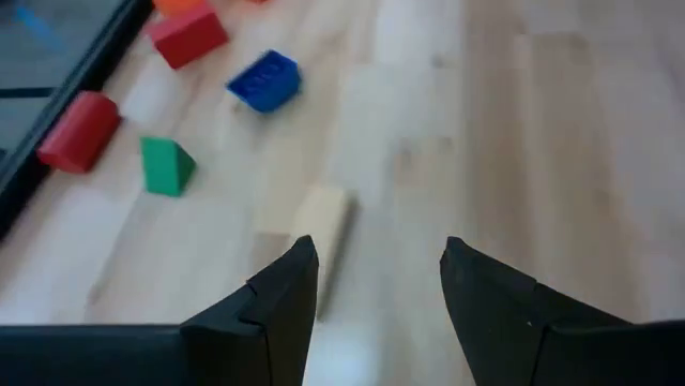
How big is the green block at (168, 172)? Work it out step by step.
Physical size ≈ 3.9 cm
Edges: (168, 138), (168, 194)
Apparent size = 194 − 138 = 56 px
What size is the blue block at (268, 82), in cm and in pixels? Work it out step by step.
Physical size ≈ 4.7 cm
Edges: (245, 101), (294, 62)
Apparent size = √((294 − 245)² + (101 − 62)²) = 63 px
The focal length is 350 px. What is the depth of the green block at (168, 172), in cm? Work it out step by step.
Distance from the camera = focal length × physical size ÷ apparent size = 350 × 3.9 ÷ 56 = 24.4 cm
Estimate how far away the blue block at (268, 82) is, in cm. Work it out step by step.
Distance from the camera = focal length × physical size ÷ apparent size = 350 × 4.7 ÷ 63 = 26.1 cm
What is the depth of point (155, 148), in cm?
23.3
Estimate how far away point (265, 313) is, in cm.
6.2
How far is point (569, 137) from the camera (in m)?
0.213
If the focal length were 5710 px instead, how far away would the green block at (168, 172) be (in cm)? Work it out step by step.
Distance from the camera = focal length × physical size ÷ apparent size = 5710 × 3.9 ÷ 56 = 397.7 cm
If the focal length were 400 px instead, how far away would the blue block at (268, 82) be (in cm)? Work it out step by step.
Distance from the camera = focal length × physical size ÷ apparent size = 400 × 4.7 ÷ 63 = 29.8 cm
